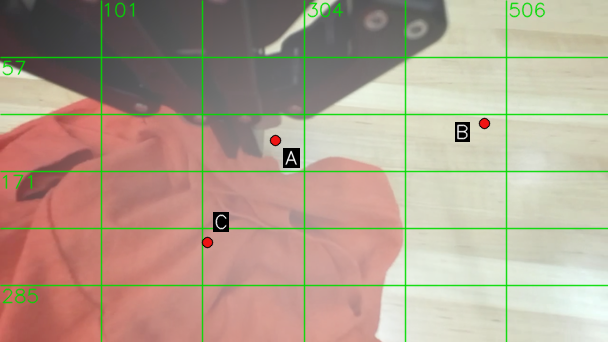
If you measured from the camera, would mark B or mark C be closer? Mark C.
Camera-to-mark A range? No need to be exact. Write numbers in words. Twenty-five centimetres.
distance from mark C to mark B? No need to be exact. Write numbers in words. Twenty-one centimetres.
